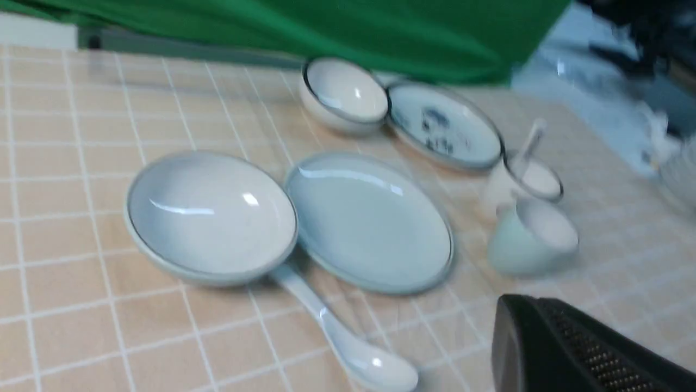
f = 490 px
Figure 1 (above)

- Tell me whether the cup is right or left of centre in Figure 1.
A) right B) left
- A
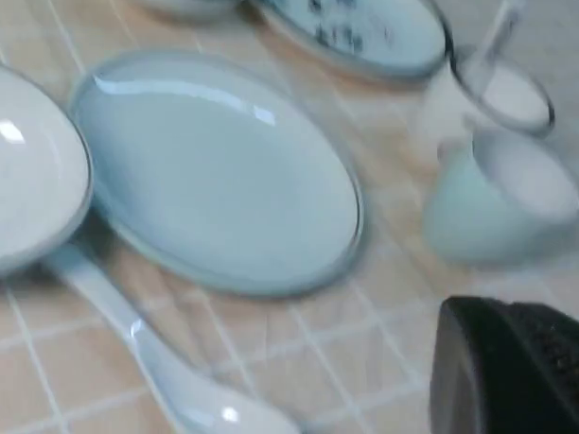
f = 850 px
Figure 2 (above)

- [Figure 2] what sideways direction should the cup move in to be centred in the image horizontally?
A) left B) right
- A
